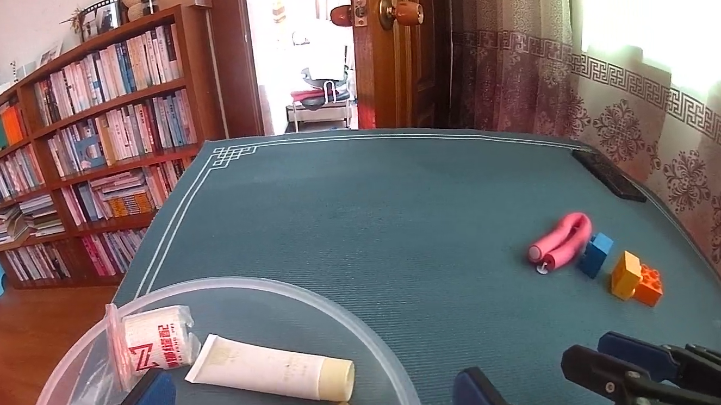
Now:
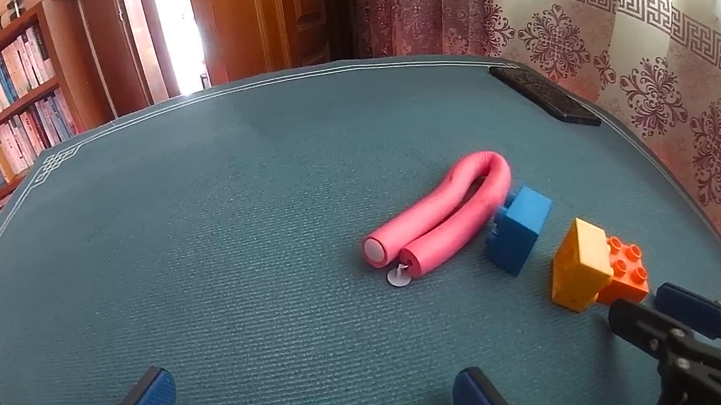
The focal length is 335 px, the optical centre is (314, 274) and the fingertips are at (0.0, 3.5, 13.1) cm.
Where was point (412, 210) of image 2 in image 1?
[548, 236]
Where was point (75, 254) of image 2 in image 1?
[315, 227]
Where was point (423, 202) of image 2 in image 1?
[552, 233]
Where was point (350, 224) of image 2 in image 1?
[512, 240]
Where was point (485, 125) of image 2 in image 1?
[573, 194]
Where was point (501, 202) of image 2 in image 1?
[588, 239]
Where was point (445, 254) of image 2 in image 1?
[564, 260]
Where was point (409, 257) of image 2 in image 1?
[550, 258]
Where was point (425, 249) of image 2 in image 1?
[557, 256]
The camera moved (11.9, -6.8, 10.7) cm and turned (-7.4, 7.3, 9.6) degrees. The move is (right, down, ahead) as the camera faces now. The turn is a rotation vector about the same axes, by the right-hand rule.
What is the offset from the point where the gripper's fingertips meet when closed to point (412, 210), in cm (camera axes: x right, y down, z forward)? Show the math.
Match in image 1: (548, 236)
Lens distortion: too large to triangulate
Estimated depth ≈ 15.7 cm
Right of the camera ≈ 4.8 cm
Down from the camera ≈ -3.1 cm
From the fingertips = (right, down, depth) - fingertips = (4.8, -3.1, 15.7) - (0.0, 3.5, 13.1) = (4.8, -6.6, 2.6) cm
If I closed now, would that point be between the fingertips? no
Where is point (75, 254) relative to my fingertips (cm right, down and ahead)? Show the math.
Match in image 1: (315, 227)
Lens distortion: too large to triangulate
Estimated depth ≈ 19.5 cm
Right of the camera ≈ -17.1 cm
Down from the camera ≈ -1.5 cm
From the fingertips = (right, down, depth) - fingertips = (-17.1, -1.5, 19.5) - (0.0, 3.5, 13.1) = (-17.1, -5.0, 6.4) cm
If I closed now, would that point be between the fingertips? no
